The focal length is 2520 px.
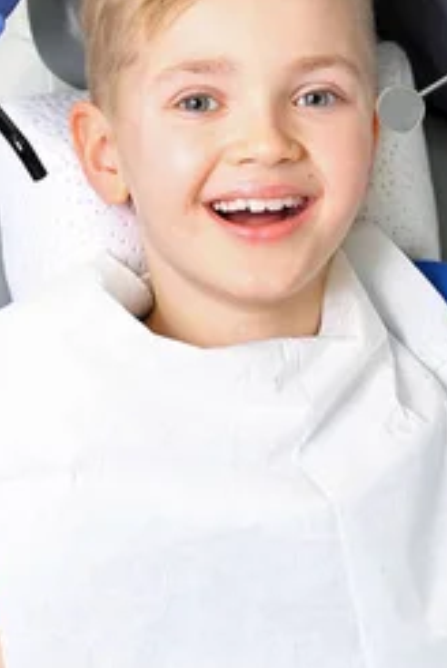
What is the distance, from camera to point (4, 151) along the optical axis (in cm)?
160

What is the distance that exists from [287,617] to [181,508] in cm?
9

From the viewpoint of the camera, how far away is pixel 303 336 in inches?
60.8

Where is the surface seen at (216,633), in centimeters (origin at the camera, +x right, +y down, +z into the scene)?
(0, 17, 145)

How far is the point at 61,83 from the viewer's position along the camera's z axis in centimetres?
174

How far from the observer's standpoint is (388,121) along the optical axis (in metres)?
1.62

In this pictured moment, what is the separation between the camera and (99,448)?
1.48 m

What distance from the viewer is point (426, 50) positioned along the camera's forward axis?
1711 mm

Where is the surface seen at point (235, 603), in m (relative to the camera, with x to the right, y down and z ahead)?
(0.01, 0.15, 1.45)

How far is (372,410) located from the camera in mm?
1517

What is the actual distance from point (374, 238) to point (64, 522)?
31 centimetres

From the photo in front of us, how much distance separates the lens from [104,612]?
145 centimetres

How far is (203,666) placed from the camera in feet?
4.75

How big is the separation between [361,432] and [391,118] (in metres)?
0.23

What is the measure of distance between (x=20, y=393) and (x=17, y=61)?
1.32 metres

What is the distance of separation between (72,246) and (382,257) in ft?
0.66

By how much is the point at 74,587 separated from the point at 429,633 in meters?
0.21

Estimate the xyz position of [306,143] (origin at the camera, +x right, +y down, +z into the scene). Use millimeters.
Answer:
(50, -114, 1499)
